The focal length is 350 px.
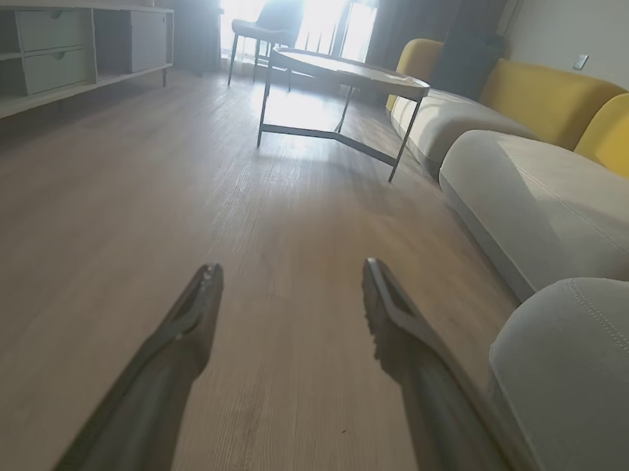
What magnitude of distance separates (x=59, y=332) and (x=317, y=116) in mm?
2205

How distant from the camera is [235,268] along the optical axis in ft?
3.184

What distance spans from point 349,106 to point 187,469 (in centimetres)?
303.5

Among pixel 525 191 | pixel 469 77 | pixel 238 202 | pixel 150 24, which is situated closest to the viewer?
pixel 525 191

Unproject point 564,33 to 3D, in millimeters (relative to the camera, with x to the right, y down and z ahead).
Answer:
(1722, -1400, 2376)

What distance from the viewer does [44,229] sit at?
94.0 cm

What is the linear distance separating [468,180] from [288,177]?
76.5 cm

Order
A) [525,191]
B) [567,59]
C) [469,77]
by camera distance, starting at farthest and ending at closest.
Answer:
[469,77] → [567,59] → [525,191]

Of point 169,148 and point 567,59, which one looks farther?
point 567,59

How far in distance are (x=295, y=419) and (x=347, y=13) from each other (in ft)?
12.374

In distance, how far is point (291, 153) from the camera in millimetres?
1833

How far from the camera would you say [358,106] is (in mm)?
3189

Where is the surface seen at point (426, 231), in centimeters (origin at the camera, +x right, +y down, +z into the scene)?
(44.4, -1.6, 141.0)

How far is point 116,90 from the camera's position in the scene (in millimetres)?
2155

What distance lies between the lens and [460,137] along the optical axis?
1656 mm

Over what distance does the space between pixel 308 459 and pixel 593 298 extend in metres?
0.531

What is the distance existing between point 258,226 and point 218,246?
0.608 ft

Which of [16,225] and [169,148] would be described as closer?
[16,225]

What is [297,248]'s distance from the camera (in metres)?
1.121

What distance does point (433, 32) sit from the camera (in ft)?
10.893

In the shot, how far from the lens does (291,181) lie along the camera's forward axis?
153.4 centimetres

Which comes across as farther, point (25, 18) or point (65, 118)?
point (65, 118)

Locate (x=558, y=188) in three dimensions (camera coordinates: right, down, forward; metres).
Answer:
(0.713, -0.140, 1.036)
